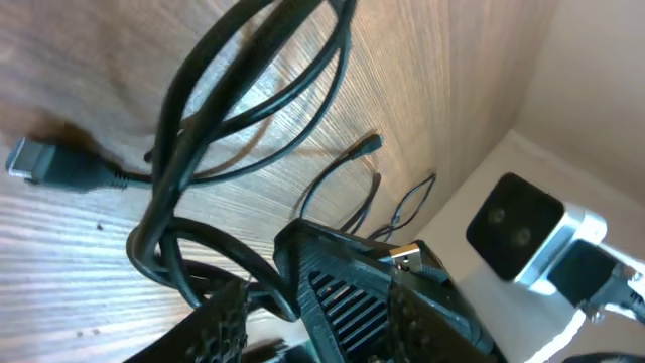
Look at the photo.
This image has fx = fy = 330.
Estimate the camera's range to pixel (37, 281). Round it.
The camera is 7 in from pixel (37, 281).
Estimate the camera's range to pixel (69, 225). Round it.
The camera is 7 in from pixel (69, 225).
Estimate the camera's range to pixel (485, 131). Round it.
The camera is 28 in from pixel (485, 131).
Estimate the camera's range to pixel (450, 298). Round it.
The camera is 5 in from pixel (450, 298).
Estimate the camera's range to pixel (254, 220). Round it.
The camera is 11 in from pixel (254, 220).
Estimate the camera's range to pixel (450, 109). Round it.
The camera is 18 in from pixel (450, 109).
